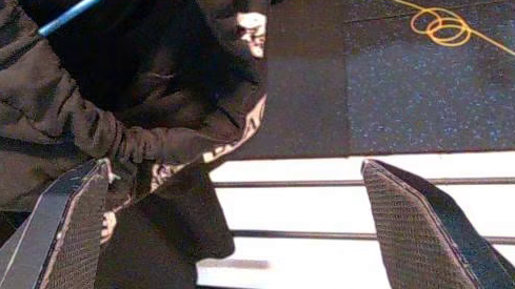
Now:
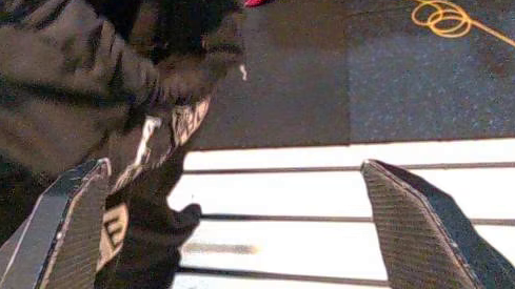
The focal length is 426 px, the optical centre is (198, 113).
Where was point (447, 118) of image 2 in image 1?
[446, 129]
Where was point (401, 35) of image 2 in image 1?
[400, 43]
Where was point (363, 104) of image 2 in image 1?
[362, 114]
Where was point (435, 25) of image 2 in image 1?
[434, 34]
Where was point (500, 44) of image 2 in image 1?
[500, 54]
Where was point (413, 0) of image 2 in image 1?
[412, 8]
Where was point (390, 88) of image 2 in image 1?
[389, 98]
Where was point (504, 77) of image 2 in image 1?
[505, 88]
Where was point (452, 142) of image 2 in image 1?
[452, 154]
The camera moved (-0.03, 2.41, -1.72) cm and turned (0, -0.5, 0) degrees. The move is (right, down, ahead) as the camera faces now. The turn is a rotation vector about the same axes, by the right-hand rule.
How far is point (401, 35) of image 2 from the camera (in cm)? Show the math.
Match in image 1: (400, 43)
Lens distortion: small
Corrected for the turn = (400, 43) rotated by (0, 0.5, 0) degrees = (405, 43)
Parallax in y = 43 − 35 = 8 px, too small to triangulate
Estimated depth ≈ 107.1 cm
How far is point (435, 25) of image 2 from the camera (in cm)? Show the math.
Match in image 1: (434, 34)
Lens distortion: small
Corrected for the turn = (434, 34) rotated by (0, 0.5, 0) degrees = (439, 34)
Parallax in y = 34 − 25 = 9 px, too small to triangulate
Estimated depth ≈ 105.1 cm
